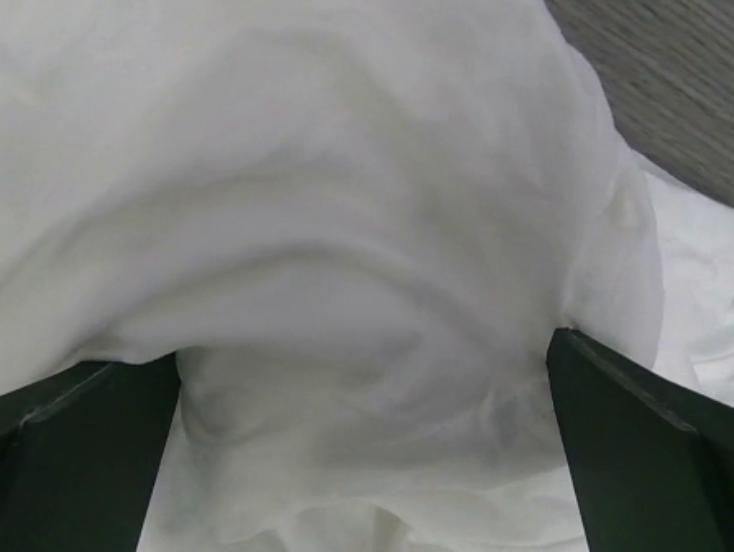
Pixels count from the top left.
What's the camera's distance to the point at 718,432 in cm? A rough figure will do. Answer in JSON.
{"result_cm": 8}

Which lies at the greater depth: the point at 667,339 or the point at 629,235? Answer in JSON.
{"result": "point at 667,339"}

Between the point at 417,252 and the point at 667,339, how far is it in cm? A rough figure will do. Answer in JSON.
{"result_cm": 8}

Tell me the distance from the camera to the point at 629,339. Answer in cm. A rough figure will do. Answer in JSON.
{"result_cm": 14}

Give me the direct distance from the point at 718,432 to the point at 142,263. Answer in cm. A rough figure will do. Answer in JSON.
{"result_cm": 10}

